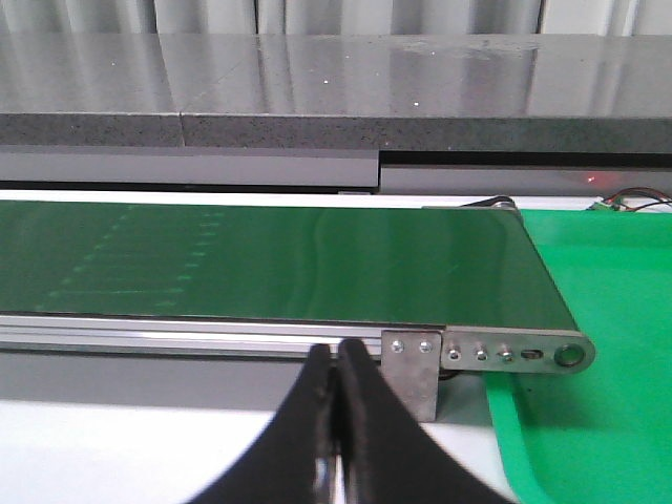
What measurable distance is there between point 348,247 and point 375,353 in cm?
9.3

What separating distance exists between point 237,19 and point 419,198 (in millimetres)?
694

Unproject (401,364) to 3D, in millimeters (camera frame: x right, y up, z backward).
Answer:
(40, -73, -303)

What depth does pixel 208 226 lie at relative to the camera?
40.2 centimetres

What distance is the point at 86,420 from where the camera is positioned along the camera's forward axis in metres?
0.328

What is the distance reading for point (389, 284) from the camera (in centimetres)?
33.1

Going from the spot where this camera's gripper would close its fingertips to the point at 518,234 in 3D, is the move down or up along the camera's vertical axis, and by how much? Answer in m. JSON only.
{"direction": "up", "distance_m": 0.036}

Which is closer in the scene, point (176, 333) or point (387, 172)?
point (176, 333)

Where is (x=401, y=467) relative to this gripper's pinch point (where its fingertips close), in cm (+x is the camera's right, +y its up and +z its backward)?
(0.6, 0.2, 4.9)

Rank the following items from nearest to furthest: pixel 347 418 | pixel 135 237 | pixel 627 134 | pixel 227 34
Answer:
pixel 347 418 < pixel 135 237 < pixel 627 134 < pixel 227 34

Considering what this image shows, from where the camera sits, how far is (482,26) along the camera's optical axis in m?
1.067

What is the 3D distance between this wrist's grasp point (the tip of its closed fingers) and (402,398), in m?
0.213

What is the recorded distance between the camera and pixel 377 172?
61.3cm

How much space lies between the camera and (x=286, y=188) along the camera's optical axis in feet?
2.071

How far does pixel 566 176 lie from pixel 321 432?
597 millimetres

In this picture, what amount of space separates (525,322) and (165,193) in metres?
0.472

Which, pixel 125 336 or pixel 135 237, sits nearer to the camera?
pixel 125 336

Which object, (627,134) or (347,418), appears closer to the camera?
(347,418)

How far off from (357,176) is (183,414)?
14.30 inches

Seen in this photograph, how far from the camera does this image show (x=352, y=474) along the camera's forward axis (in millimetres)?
77

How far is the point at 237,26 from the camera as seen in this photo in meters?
1.091

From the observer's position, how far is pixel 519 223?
400 mm

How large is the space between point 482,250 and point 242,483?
12.77 inches

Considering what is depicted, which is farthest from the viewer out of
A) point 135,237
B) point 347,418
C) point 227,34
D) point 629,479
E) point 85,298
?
point 227,34

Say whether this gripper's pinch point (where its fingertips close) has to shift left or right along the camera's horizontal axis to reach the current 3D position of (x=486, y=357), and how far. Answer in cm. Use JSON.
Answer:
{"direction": "right", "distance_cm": 8.3}

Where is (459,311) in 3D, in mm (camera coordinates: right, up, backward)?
(74, -42, -304)

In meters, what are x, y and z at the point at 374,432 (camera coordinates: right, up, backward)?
(0.006, -0.029, -0.077)
